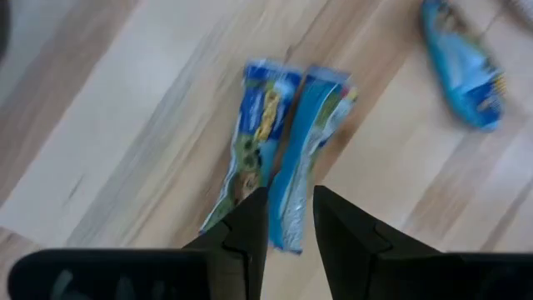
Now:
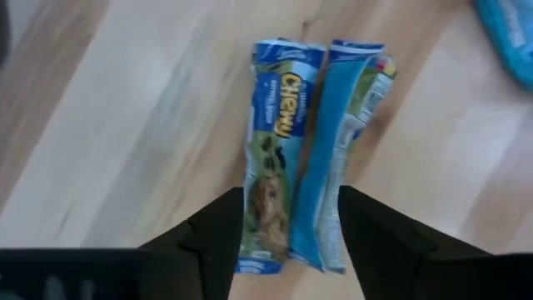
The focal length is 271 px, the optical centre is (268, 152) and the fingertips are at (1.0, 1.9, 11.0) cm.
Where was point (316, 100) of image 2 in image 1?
[292, 114]
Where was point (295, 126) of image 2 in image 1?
[271, 134]
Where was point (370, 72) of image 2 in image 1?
[335, 96]
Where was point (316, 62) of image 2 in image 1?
[294, 84]
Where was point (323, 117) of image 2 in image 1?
[296, 127]
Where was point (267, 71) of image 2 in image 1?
[255, 85]
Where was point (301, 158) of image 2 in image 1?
[275, 159]
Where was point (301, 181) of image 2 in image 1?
[273, 177]
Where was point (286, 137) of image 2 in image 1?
[264, 142]
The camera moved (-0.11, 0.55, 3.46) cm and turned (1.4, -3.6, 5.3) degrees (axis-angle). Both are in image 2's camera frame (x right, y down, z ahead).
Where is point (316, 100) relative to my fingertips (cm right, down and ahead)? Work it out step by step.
Same point in image 1: (292, 114)
Lens distortion: small
With the camera's turn undone = (292, 114) rotated by (-1.4, 3.6, -5.3) degrees = (306, 118)
Shift in y = 118 - 100 = 18 px
Pixels from centre = 118 - 152 = -34 px
Depth = (focal length * move down - pixels from centre * move ahead) / shift = (271 * 0.55 - (-34) * 3.46) / 18 = (149.05 - (-117.64)) / 18 = 266.69 / 18 = 14.8 cm
Right of the camera = (x - centre x) * depth / focal length = (316 - 268) * 14.8 / 271 = 2.6 cm
Down from the camera = (y - centre y) * depth / focal length = (100 - 152) * 14.8 / 271 = -2.8 cm
Offset = (right, down, depth) - fingertips = (2.6, -2.8, 14.8) - (1.0, 1.9, 11.0) = (1.6, -4.7, 3.8) cm
Is that point where the fingertips would close? no
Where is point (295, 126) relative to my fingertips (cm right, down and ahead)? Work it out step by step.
Same point in image 1: (271, 134)
Lens distortion: small, but the parallax is too slight for a reliable depth
Depth ≈ 14.9 cm
Right of the camera = (x - centre x) * depth / focal length = (295 - 268) * 14.9 / 271 = 1.5 cm
Down from the camera = (y - centre y) * depth / focal length = (126 - 152) * 14.9 / 271 = -1.4 cm
Offset = (right, down, depth) - fingertips = (1.5, -1.4, 14.9) - (1.0, 1.9, 11.0) = (0.5, -3.3, 3.9) cm
Is that point where the fingertips would close? no
